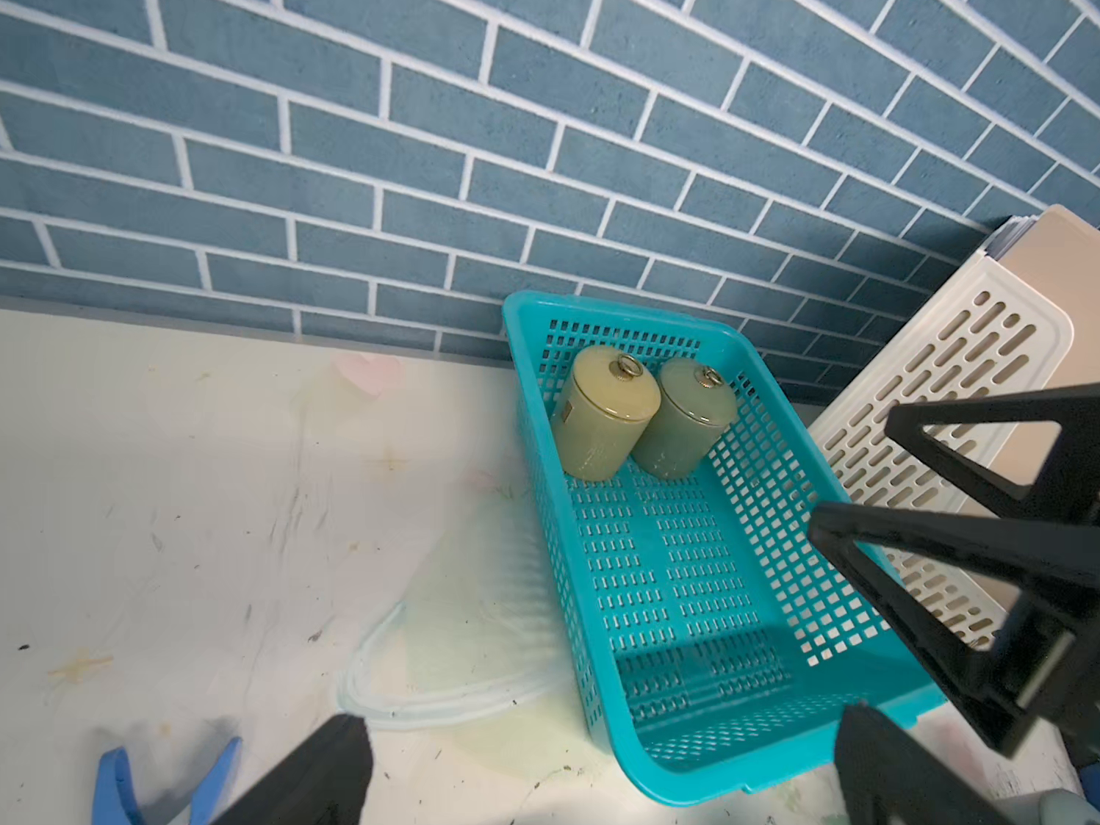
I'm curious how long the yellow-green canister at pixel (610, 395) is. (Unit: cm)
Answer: 11.2 cm
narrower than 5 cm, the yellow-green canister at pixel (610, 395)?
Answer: no
